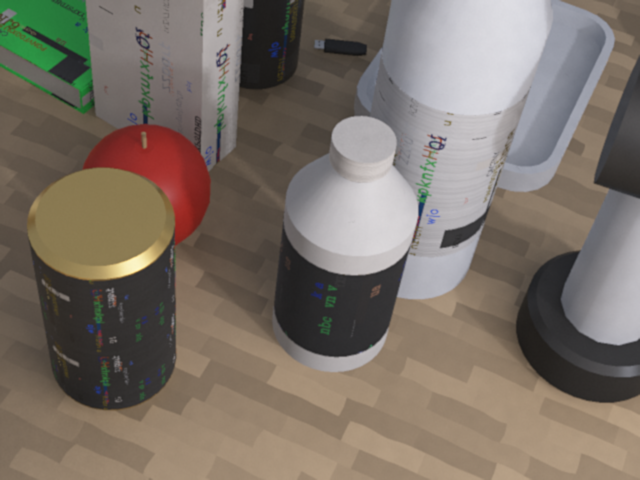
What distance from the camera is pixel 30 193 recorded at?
0.644 m

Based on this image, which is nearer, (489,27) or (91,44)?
(489,27)

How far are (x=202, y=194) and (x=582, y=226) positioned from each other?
0.243 meters

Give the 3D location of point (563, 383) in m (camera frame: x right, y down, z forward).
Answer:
(0.133, 0.078, 0.582)

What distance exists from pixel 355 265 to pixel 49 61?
0.947 ft

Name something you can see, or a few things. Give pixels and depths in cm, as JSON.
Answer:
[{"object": "bottle", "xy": [343, 249], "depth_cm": 50.5}]

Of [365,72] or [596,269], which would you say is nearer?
[596,269]

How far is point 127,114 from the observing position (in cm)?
66.7

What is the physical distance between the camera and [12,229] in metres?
0.626

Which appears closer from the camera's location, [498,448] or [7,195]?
[498,448]

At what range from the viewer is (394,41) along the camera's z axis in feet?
1.652

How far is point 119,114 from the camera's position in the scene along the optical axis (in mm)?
672

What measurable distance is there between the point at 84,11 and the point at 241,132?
0.458 feet

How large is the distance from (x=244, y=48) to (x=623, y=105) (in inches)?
10.99

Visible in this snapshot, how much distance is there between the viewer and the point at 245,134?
2.273ft

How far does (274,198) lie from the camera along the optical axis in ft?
2.168

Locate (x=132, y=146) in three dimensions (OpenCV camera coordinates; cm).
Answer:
(-10.3, -5.1, 58.4)

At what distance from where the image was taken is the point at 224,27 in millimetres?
590
